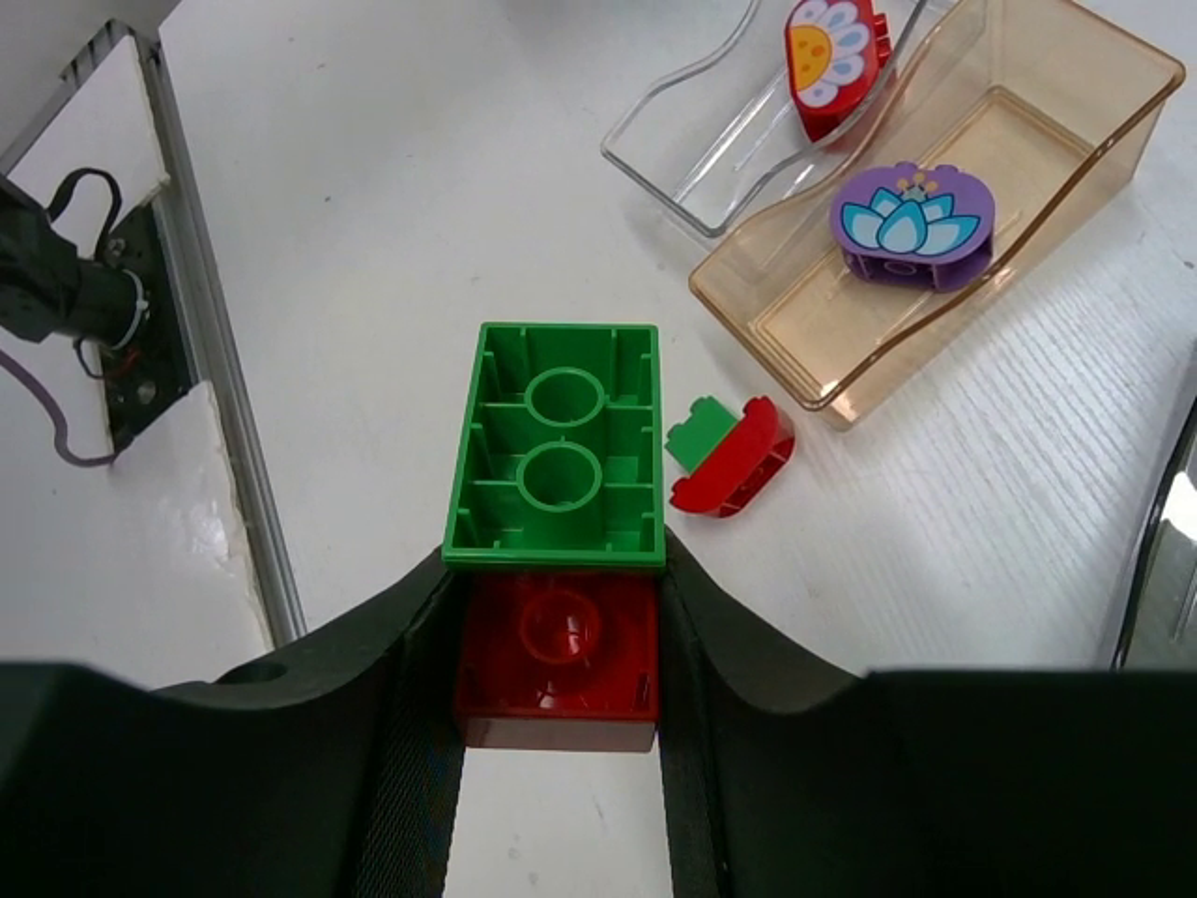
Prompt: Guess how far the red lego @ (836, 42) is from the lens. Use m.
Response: 0.320 metres

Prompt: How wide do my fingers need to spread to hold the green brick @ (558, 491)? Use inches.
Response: 1.2 inches

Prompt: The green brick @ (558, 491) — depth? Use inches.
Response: 4.7 inches

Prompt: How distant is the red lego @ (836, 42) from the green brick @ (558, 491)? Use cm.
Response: 29.7 centimetres

